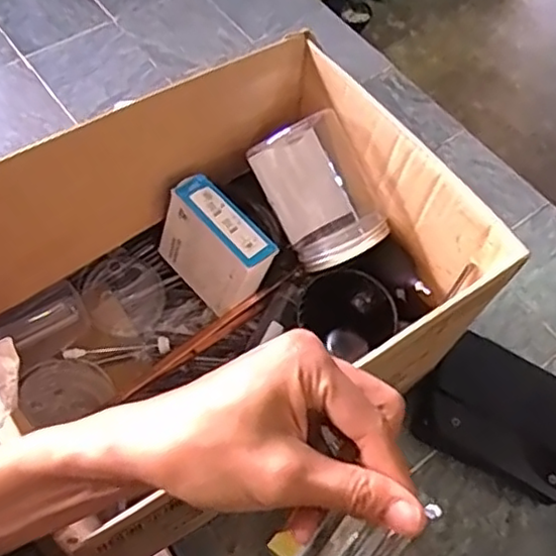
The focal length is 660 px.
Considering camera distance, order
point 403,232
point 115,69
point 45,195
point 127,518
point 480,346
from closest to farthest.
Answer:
1. point 127,518
2. point 45,195
3. point 403,232
4. point 480,346
5. point 115,69

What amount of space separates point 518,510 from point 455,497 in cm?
6.3

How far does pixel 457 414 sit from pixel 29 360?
0.44 m

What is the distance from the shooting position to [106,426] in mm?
304

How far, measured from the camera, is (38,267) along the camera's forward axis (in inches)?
23.58

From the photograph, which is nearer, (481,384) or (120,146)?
(120,146)

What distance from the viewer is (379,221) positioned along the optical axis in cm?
61.8

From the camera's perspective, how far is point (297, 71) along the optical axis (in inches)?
25.26

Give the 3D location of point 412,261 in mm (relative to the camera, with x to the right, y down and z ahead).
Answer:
(128, -15, 645)

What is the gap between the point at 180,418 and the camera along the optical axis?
288 mm

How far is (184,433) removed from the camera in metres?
0.28

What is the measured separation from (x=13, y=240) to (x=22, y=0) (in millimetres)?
604

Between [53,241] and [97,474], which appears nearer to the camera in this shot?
[97,474]

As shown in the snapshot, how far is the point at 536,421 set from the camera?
69.1 cm

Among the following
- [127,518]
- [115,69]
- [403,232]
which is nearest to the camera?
[127,518]

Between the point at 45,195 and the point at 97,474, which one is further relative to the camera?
the point at 45,195

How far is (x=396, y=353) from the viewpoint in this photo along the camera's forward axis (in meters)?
0.49

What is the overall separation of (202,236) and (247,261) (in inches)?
2.80

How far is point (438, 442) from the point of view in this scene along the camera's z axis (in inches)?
27.23

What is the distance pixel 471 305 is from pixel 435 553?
0.918 ft

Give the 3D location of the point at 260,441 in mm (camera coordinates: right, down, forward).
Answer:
(-7, 69, 276)

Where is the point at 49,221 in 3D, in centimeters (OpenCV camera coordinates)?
(-20.7, -5.1, 58.1)

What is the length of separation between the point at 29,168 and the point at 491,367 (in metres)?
0.49
